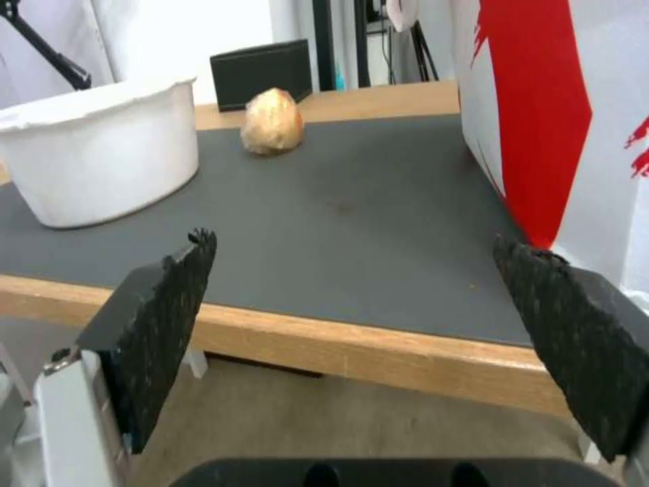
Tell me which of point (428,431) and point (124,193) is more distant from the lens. Point (428,431).
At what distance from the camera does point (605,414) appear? Around 7.6 cm.
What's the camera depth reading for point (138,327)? Around 7.7 cm.
